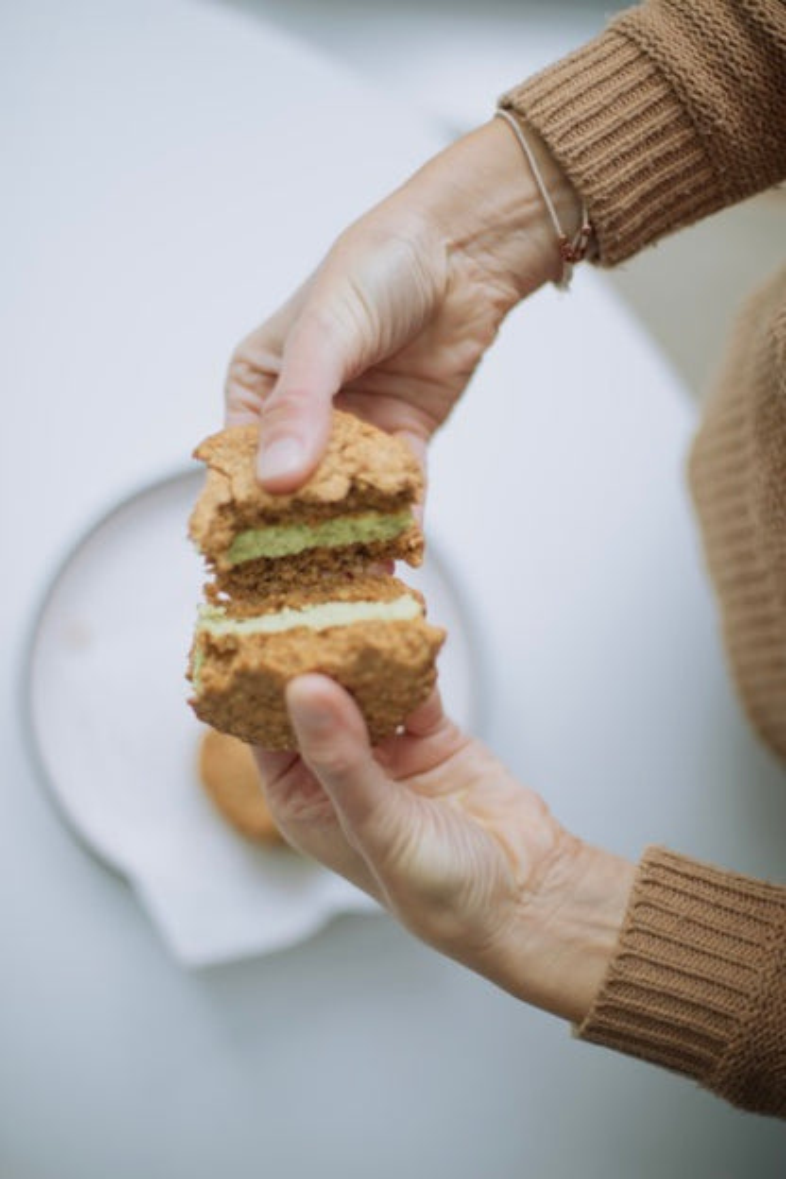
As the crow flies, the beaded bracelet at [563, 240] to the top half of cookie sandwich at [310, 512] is 15.5 centimeters.
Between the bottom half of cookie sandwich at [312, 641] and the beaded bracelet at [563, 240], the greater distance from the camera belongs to the beaded bracelet.
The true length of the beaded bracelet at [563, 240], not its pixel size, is 6.3 centimeters.
